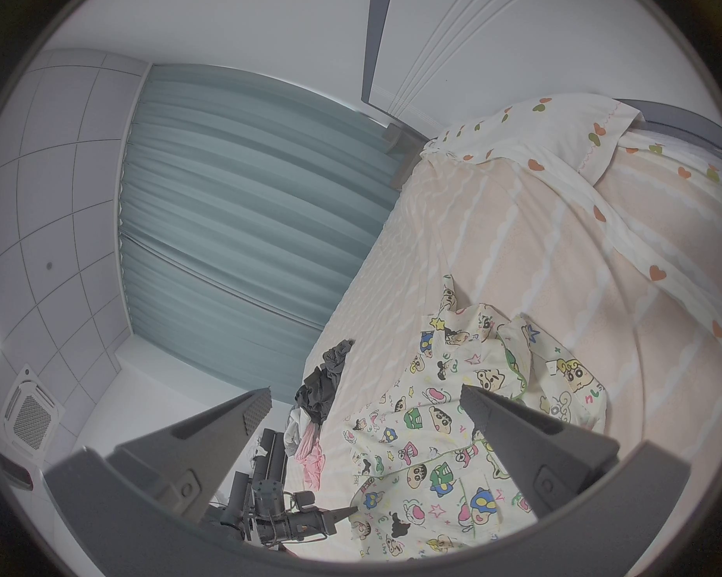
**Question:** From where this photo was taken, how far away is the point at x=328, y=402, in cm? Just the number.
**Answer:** 79.3

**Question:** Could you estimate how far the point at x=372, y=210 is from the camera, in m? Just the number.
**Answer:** 1.443

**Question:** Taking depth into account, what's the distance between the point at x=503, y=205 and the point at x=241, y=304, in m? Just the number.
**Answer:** 2.038

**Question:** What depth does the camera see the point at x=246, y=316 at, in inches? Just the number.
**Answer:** 71.6

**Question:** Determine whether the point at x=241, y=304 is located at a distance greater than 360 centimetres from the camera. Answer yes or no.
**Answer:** no

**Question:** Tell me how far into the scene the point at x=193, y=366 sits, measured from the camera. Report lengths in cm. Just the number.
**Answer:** 213.9

